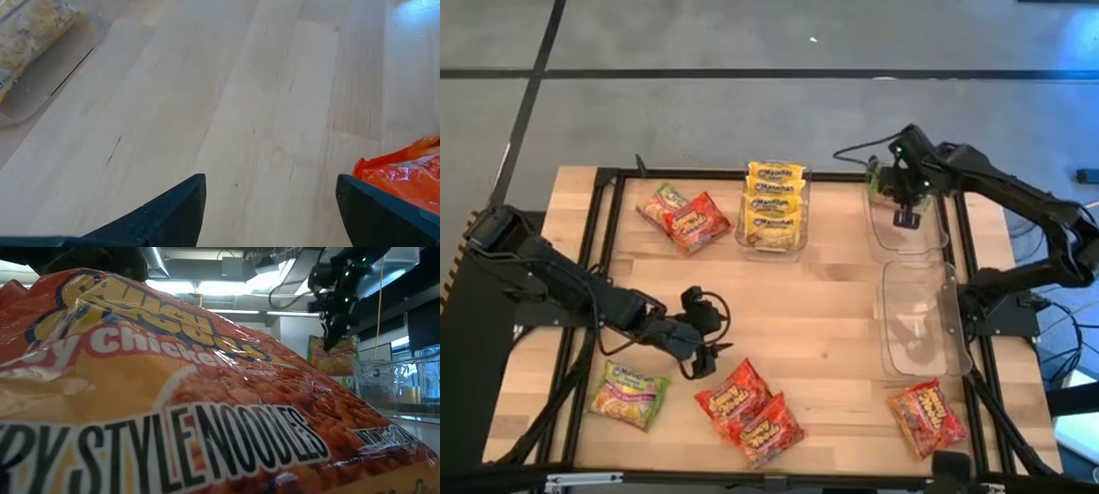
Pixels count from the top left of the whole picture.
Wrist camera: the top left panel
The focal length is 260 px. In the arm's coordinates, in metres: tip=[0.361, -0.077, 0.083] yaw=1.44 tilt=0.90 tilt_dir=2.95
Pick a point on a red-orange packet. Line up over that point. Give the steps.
Red-orange packet: pixel (425, 180)
Going straight down, the gripper lands at: (252, 231)
Gap right in the picture ≈ 0.103 m
Gap up in the picture ≈ 0.020 m
Picture right, in the arm's axes = (cos(yaw), sin(yaw)) = (cos(1.44), sin(1.44)) = (0.130, 0.991)
Picture up, in the arm's axes = (-sin(yaw), cos(yaw)) = (-0.991, 0.130)
Move = gap right · picture right + gap up · picture up = 0.103 · (0.130, 0.991) + 0.020 · (-0.991, 0.130) = (-0.006, 0.105) m
New position = tip + move = (0.361, -0.077) + (-0.006, 0.105) = (0.355, 0.028) m
Length of the move = √((-0.006)² + 0.105²) = 0.105 m
Lined up before moving (within 0.02 m)? 0.105 ≥ 0.02, so no
